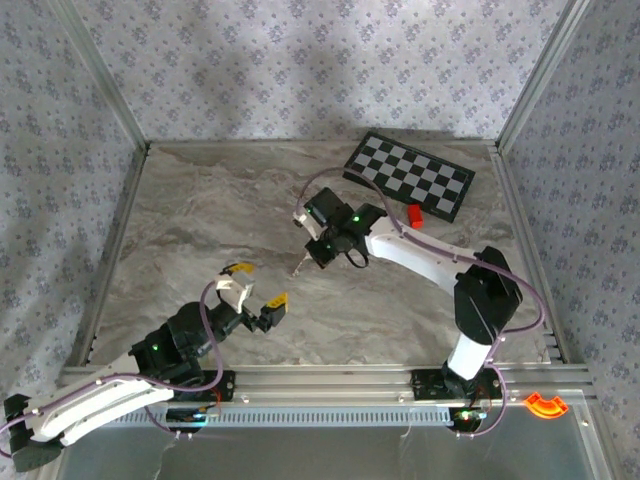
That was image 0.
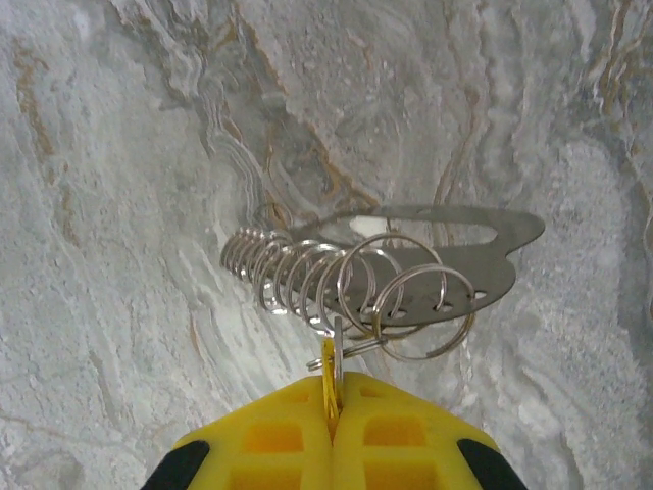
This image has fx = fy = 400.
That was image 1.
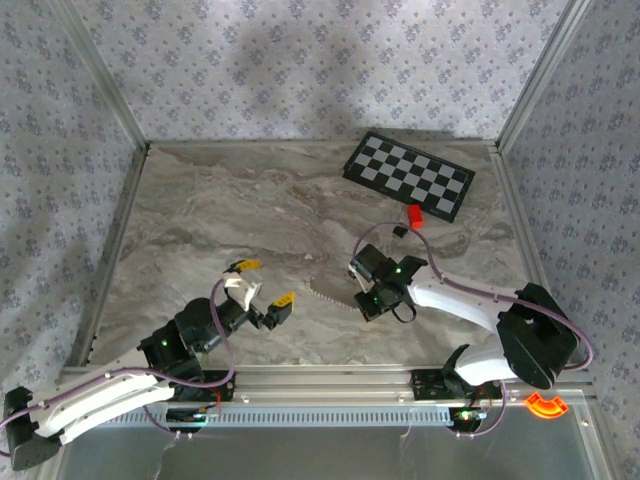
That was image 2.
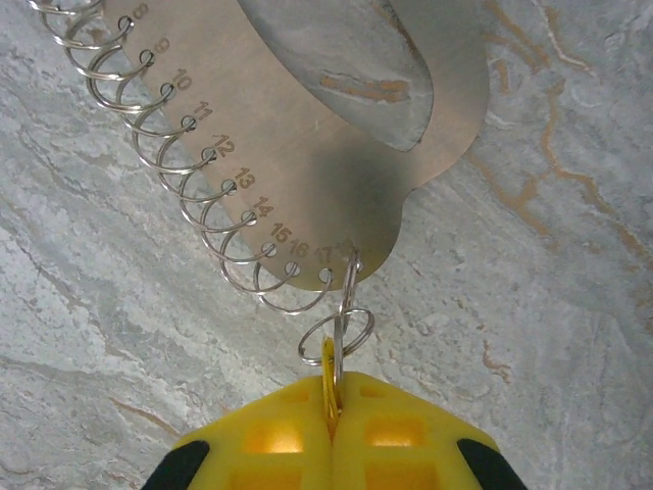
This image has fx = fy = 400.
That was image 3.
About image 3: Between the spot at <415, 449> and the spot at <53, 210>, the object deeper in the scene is the spot at <53, 210>.
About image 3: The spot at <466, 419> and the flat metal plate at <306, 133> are 10.1cm apart.
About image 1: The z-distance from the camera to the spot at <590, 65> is 21.5cm.
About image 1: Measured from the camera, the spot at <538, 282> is 21.1cm away.
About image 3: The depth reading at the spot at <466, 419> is 12.6cm.
